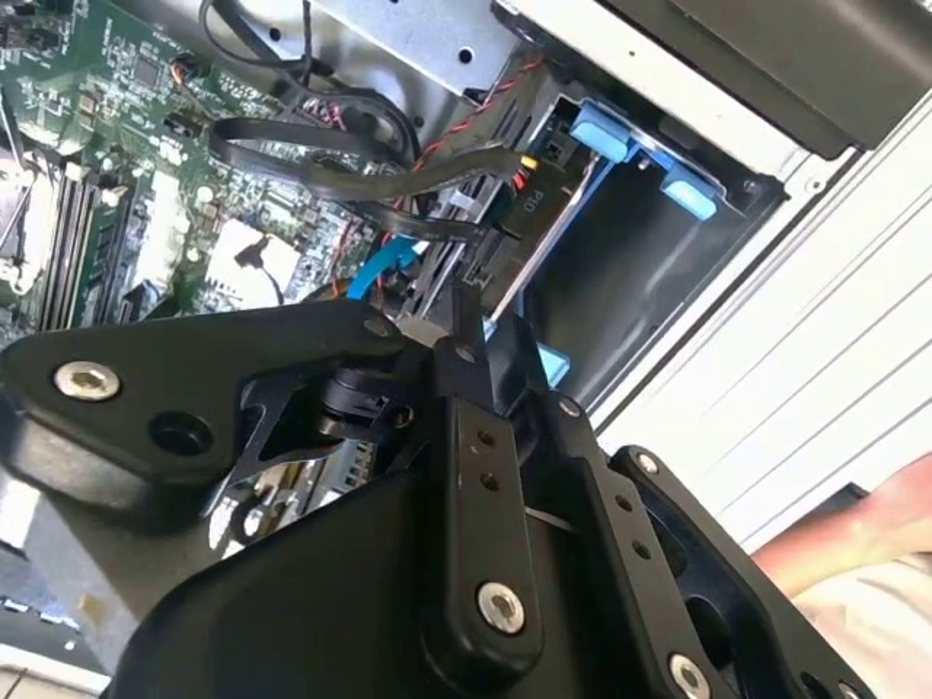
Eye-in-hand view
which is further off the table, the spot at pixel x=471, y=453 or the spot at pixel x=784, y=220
the spot at pixel x=471, y=453
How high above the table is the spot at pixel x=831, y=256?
0.0 centimetres
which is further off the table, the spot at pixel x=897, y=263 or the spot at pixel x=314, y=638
the spot at pixel x=314, y=638
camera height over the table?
31.6 centimetres
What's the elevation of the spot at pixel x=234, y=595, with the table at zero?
28.1 centimetres
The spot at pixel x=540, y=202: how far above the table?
14.8 centimetres
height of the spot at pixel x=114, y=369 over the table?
25.9 centimetres
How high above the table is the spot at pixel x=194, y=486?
27.1 centimetres
